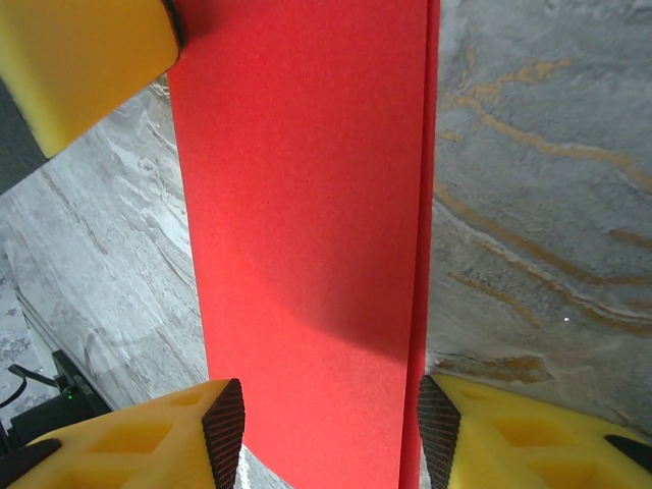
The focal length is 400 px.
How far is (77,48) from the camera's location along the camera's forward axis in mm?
79

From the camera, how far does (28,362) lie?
2.129 ft

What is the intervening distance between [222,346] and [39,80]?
0.373ft

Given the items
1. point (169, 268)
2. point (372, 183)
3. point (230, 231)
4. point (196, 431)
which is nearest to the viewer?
point (196, 431)

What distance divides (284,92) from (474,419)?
3.17 inches

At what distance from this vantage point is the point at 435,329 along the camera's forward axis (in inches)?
3.43

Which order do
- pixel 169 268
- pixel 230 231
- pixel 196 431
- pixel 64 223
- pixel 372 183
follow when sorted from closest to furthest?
pixel 196 431 < pixel 372 183 < pixel 230 231 < pixel 169 268 < pixel 64 223

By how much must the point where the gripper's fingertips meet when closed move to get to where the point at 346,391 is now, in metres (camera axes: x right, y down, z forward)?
(0.005, 0.007, 0.021)

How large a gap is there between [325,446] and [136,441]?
0.249 ft

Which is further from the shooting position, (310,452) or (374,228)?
(310,452)

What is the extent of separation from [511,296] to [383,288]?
0.029m

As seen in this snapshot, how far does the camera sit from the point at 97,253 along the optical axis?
0.806 feet

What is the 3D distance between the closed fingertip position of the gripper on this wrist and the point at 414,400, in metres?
0.021

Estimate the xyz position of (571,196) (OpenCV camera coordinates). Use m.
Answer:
(0.038, -0.008, 0.061)

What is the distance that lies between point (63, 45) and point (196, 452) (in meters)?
0.079

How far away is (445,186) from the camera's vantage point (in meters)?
0.075

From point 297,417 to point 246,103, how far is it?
0.104m

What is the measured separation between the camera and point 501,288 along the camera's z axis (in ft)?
0.242

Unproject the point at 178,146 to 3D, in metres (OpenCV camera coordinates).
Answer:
(-0.051, -0.034, 0.137)

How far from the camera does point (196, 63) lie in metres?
0.116

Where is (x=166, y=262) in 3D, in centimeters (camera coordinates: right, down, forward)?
(-7.1, 0.8, 17.6)

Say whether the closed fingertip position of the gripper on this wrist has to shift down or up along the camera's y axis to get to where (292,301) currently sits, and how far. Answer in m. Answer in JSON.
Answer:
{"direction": "up", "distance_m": 0.019}

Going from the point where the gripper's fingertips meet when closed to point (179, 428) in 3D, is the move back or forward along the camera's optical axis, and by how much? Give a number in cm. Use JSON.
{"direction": "back", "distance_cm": 2.6}

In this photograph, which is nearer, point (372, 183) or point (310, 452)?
point (372, 183)

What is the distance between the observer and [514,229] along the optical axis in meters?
0.069

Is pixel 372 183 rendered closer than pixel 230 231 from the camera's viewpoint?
Yes

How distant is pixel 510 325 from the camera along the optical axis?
0.245 feet
